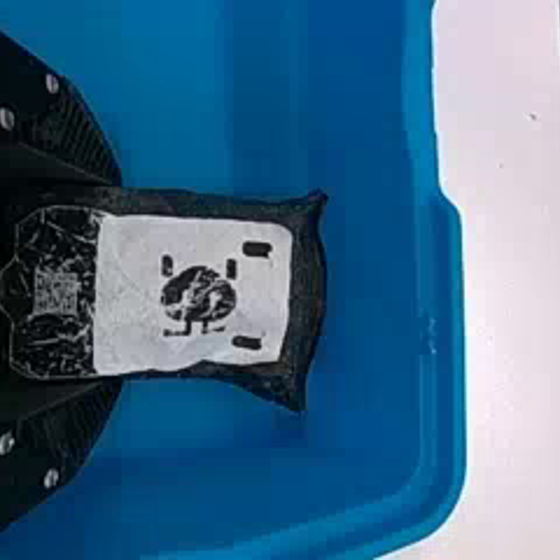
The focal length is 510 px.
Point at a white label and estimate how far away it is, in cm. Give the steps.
Pixel: (192, 283)
Opposite edges: (97, 293), (288, 302)
Size in pixels = sqrt((288 - 97)**2 + (302 - 293)**2) = 191 px
Physical size ~ 7.1 cm
Depth = focal length * physical size / size in pixels = 510 * 7.1 / 191 = 19.0 cm
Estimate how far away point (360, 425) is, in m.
0.205
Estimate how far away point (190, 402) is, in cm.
21.6
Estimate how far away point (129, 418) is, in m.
0.205
